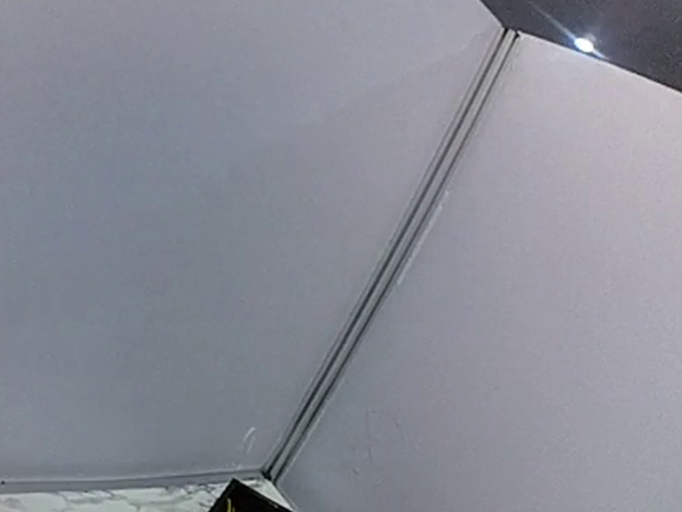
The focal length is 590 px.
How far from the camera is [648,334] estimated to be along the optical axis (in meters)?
0.752

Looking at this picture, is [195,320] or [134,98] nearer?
[134,98]

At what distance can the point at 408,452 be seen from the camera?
952 millimetres

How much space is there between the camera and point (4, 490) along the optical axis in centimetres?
67.5

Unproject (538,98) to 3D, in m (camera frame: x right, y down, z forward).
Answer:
(0.335, -0.266, 0.931)

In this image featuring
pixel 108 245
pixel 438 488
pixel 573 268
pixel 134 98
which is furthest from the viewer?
pixel 438 488

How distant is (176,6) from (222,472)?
2.637 ft

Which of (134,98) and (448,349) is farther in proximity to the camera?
(448,349)

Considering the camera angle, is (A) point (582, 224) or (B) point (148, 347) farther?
(A) point (582, 224)

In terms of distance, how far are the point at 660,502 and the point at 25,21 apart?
960mm

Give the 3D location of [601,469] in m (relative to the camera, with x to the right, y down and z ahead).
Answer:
(0.380, 0.293, 0.747)

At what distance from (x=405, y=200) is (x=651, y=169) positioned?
41.5cm

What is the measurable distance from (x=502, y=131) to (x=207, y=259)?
0.539 metres

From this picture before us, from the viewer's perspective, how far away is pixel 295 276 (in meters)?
0.909

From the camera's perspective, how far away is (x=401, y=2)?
0.799m

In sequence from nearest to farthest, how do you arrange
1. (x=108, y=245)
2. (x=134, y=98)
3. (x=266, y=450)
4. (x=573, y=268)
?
1. (x=134, y=98)
2. (x=108, y=245)
3. (x=573, y=268)
4. (x=266, y=450)

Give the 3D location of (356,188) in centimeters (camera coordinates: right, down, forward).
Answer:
(2.5, -10.5, 91.1)

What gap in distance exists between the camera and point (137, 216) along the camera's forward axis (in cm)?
67.8

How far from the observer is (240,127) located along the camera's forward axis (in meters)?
0.721

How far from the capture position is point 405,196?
1002mm

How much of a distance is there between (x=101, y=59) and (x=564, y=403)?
759 mm

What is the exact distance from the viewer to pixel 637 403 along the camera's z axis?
0.738 meters

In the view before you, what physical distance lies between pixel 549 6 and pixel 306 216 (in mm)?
2645
